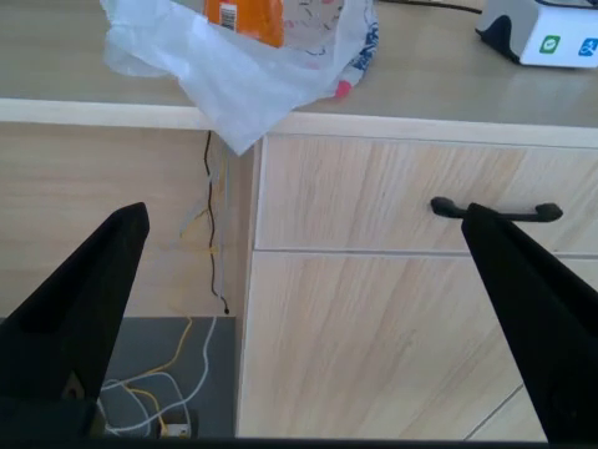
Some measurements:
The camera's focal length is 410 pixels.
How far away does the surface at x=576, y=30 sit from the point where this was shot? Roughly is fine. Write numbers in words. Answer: Forty-four centimetres.
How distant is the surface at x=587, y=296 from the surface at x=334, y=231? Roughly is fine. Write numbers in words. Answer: Thirty-one centimetres.
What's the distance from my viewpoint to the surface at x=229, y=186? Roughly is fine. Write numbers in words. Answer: Ninety-two centimetres.
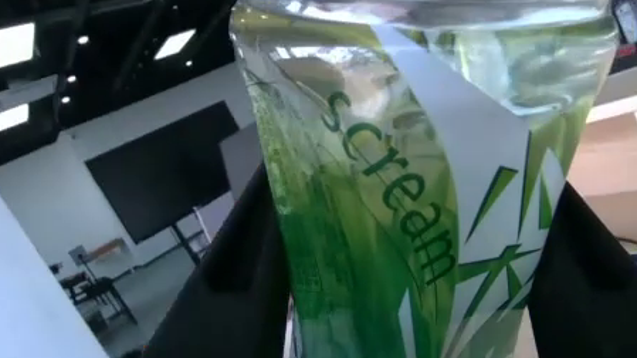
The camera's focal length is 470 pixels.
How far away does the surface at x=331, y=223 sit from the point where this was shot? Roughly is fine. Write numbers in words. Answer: Eight centimetres.
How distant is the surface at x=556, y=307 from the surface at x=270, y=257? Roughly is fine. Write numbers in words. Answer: Five centimetres.
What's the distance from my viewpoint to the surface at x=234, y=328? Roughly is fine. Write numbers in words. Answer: Eight centimetres.
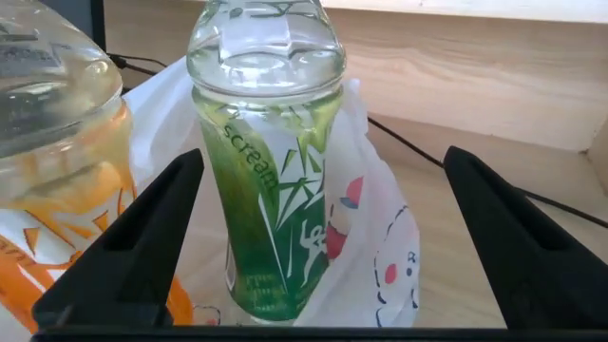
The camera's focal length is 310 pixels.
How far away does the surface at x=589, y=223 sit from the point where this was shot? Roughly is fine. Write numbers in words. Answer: Thirty-one centimetres.
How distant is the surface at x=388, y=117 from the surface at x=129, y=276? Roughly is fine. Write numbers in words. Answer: Forty-seven centimetres.
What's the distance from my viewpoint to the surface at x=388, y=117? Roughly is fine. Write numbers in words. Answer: Fifty centimetres.
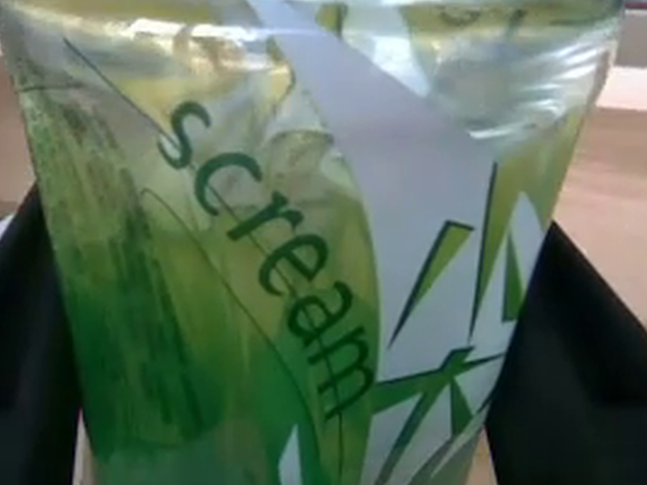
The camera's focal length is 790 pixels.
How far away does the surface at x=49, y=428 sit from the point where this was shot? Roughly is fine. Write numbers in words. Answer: Eight centimetres.
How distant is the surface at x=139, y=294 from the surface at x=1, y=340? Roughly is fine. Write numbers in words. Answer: Two centimetres.
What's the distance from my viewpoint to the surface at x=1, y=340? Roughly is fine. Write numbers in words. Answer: Nine centimetres.
